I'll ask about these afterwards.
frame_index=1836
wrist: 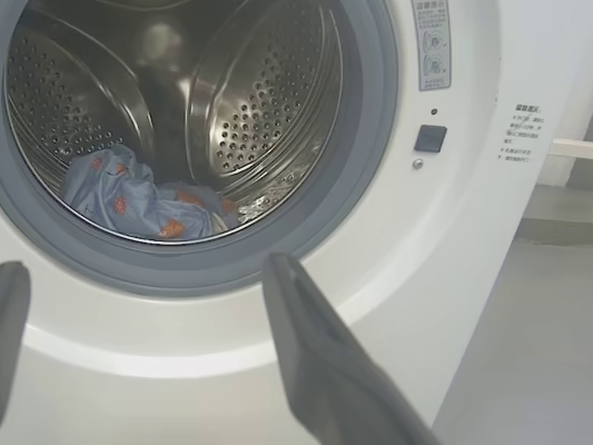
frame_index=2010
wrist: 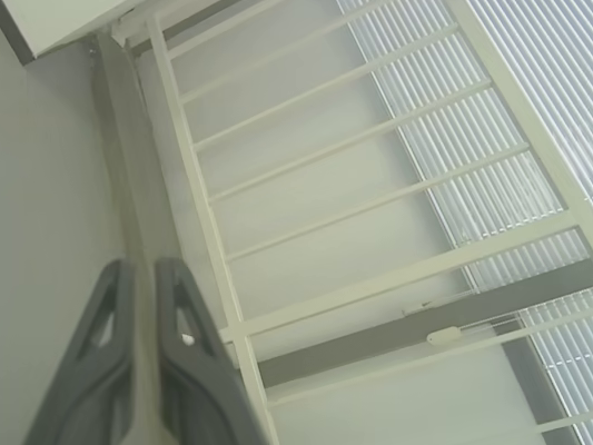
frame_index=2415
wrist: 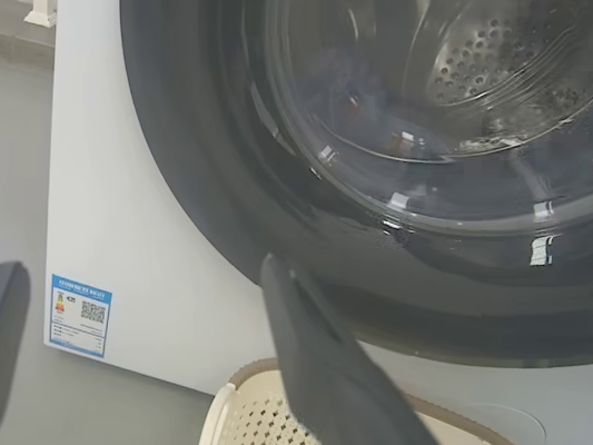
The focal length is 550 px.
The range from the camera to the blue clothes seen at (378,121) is 434 mm.
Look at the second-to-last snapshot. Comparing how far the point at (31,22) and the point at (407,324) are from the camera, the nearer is the point at (31,22).
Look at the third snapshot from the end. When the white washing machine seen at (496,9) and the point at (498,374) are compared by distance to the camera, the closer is the white washing machine seen at (496,9).
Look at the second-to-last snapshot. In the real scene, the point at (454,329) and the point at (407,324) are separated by 91 mm, point to point.
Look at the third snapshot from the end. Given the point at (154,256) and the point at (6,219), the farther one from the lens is the point at (154,256).
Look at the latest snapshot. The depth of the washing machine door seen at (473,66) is 410 mm.
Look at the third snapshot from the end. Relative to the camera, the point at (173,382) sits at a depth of 497 mm.
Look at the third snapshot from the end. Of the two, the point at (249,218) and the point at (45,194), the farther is the point at (249,218).
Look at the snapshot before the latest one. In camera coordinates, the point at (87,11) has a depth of 1077 mm.
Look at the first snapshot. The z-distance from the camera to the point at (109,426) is 503 mm.
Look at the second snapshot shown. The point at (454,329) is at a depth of 1257 mm.
